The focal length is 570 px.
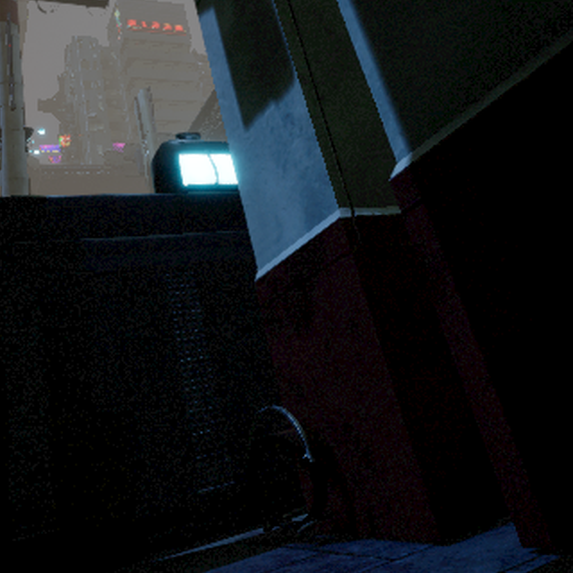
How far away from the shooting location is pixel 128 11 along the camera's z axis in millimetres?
66557

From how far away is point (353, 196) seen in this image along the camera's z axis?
7.75 ft

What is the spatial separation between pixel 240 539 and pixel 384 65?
7.55 feet

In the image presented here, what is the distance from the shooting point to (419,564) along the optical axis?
1.88 meters

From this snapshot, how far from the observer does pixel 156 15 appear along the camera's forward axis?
2700 inches

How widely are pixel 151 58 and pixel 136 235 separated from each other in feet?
231

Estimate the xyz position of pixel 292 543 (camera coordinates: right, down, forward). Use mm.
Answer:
(7, 1020, 2640)

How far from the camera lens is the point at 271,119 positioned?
105 inches

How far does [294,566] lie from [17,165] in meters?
17.1

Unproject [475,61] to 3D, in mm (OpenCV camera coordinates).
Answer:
(555, -672, 1658)

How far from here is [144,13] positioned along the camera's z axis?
2664 inches

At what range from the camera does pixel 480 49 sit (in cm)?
164

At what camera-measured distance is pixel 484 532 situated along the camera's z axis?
2105 millimetres

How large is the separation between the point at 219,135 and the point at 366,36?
32.5 metres

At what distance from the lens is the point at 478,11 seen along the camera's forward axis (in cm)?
162

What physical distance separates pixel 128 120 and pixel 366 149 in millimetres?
68026

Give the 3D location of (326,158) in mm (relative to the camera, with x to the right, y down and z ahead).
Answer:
(166, -549, 2360)

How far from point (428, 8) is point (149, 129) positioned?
3814 cm
